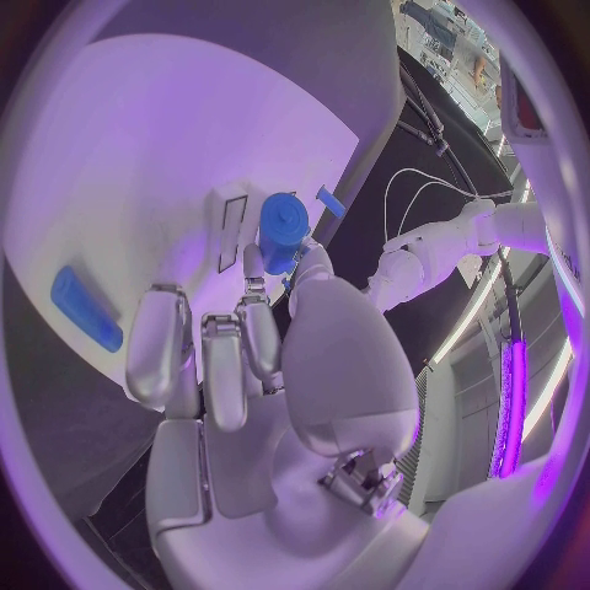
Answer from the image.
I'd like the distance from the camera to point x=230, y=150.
3.1 in
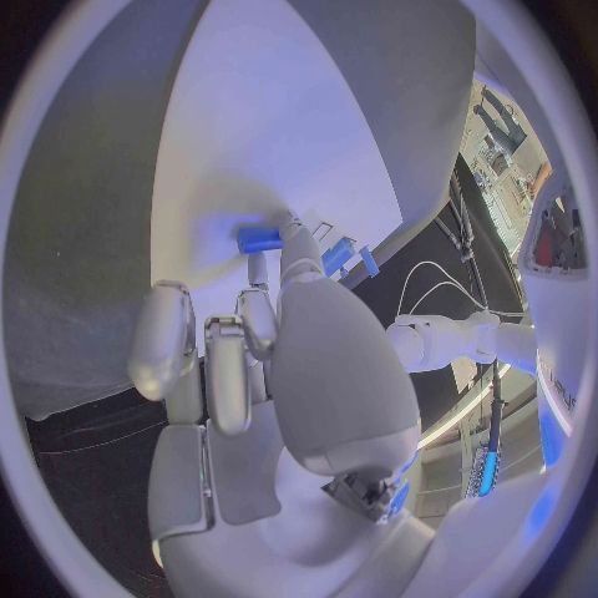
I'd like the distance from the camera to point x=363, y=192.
5.5 in
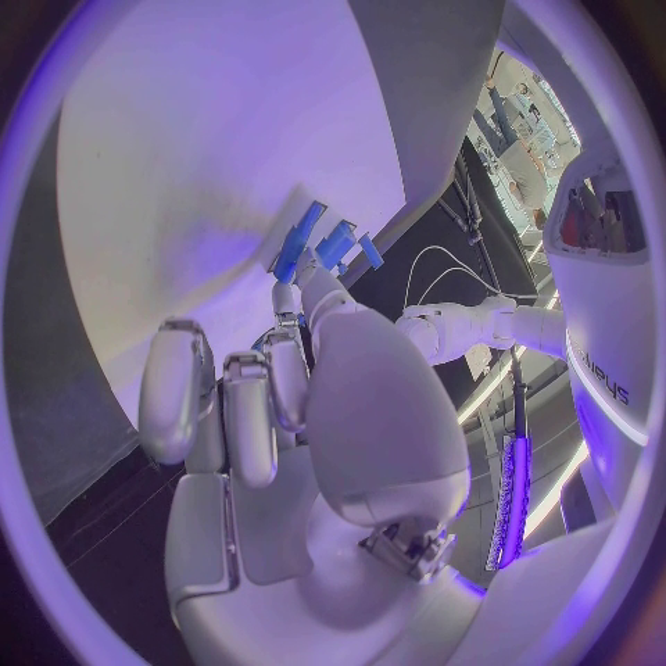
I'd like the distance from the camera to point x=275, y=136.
2.4 in
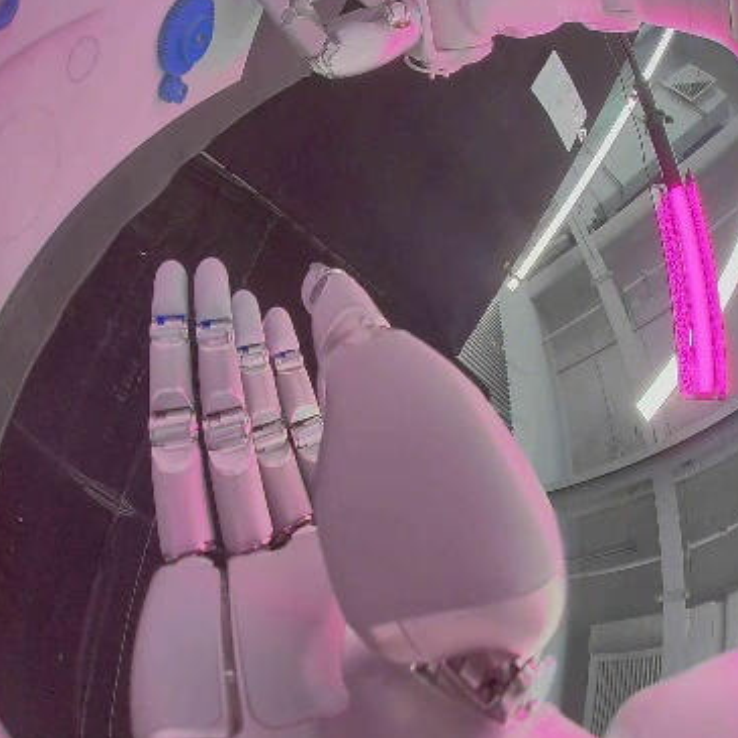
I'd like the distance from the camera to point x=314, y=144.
30.2 in
